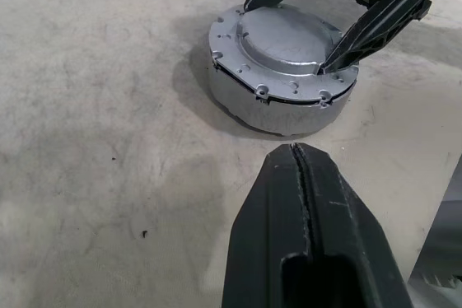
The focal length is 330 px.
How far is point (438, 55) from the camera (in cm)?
28.7
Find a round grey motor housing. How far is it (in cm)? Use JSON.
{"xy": [269, 52], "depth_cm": 18.3}
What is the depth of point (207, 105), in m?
0.204
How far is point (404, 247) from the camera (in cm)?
16.1
